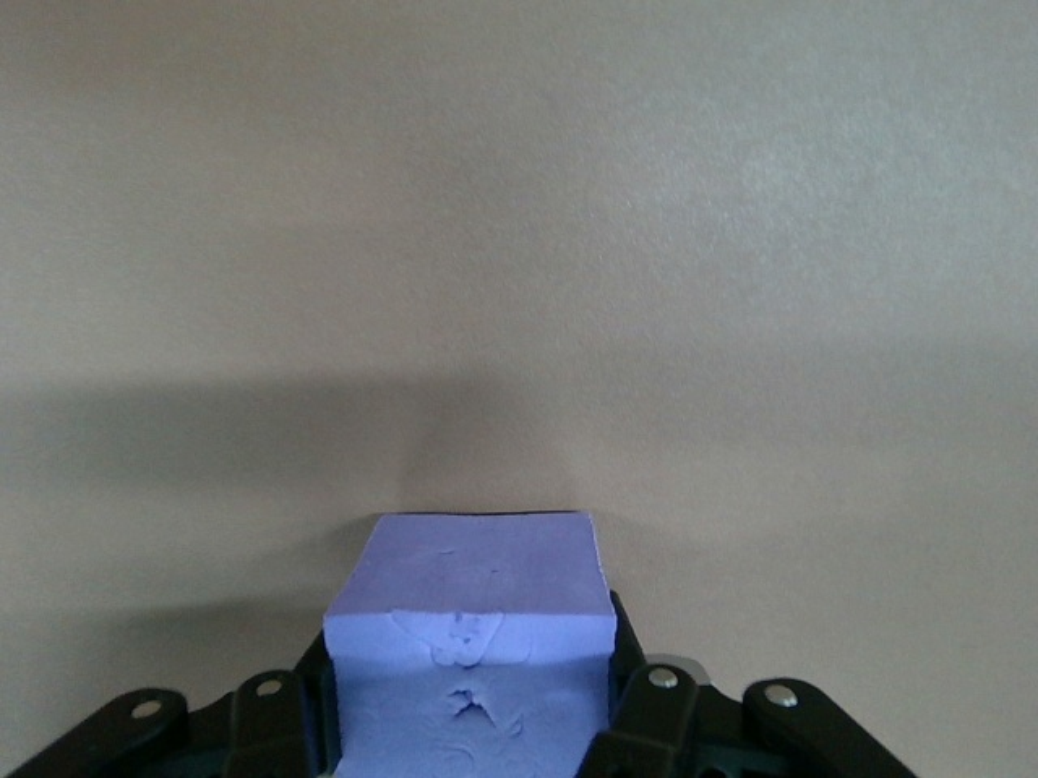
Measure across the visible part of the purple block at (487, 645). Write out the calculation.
True size ≈ 5.6 cm
Opposite edges: (328, 645), (612, 645)
Size in pixels = 612 − 328 = 284 px
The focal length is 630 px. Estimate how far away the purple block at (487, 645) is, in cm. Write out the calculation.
Depth = focal length × true size / size in pixels = 630 × 5.6 / 284 = 12.4 cm
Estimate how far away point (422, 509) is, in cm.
18.2
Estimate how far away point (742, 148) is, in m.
0.171
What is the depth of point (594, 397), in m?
0.180
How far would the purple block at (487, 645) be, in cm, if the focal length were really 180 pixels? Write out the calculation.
Depth = focal length × true size / size in pixels = 180 × 5.6 / 284 = 3.5 cm
